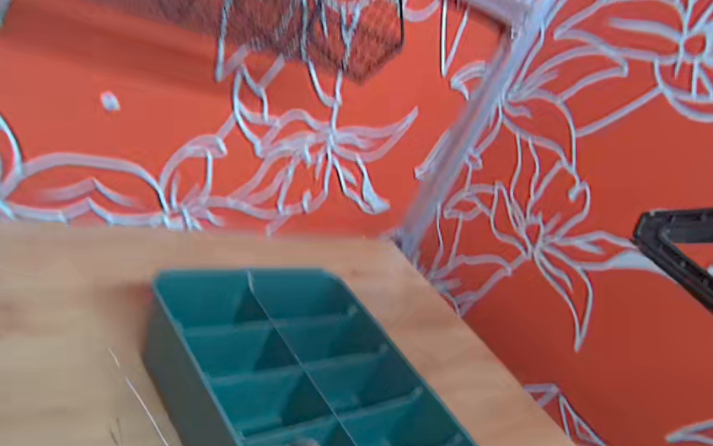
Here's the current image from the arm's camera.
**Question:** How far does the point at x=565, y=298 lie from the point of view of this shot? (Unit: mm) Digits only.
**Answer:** 874

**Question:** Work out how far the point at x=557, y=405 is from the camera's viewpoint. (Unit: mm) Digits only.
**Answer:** 863

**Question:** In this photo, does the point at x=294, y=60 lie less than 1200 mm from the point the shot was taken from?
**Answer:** Yes

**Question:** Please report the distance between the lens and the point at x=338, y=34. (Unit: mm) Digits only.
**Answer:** 769

